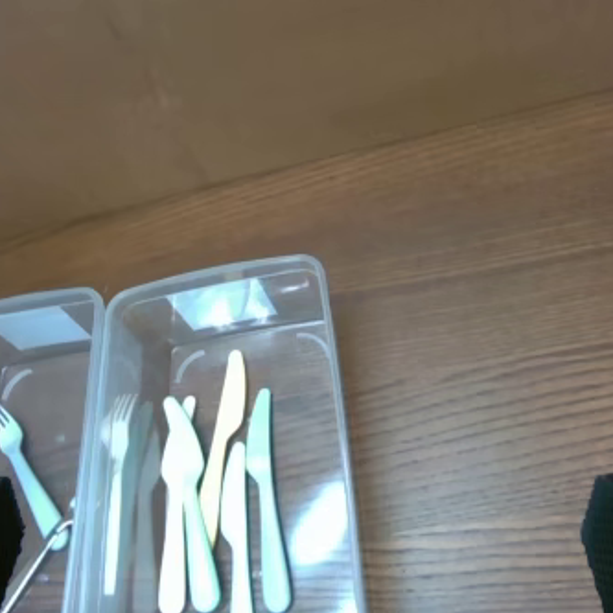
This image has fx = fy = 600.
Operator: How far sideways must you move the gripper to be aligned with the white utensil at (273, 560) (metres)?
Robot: 0.018 to the left
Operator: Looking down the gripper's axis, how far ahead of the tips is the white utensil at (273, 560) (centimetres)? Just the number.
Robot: 25.1
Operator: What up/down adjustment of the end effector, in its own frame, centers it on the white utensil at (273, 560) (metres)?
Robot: 0.309 down
